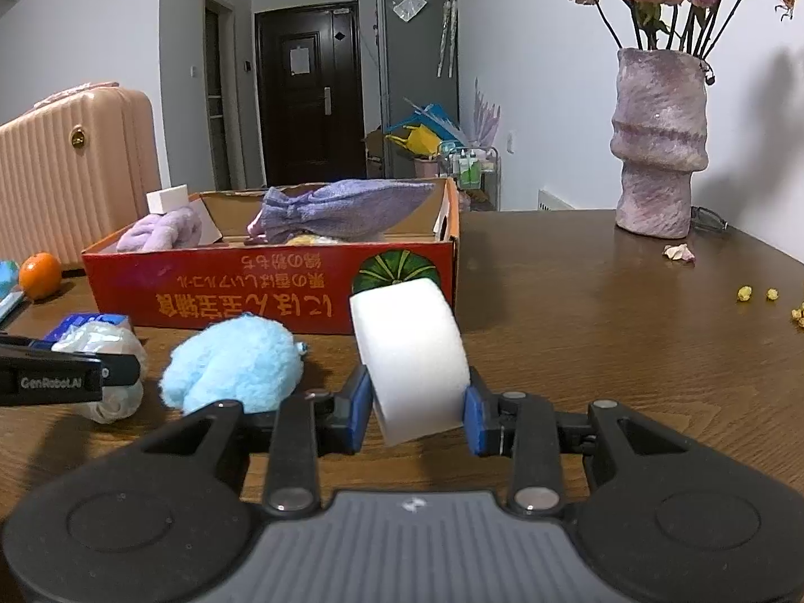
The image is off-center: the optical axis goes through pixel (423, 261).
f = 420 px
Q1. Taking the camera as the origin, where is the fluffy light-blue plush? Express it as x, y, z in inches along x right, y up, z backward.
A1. (-3.5, -1.7, -8.1)

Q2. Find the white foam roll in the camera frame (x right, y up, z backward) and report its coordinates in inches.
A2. (-0.1, -0.6, -4.7)

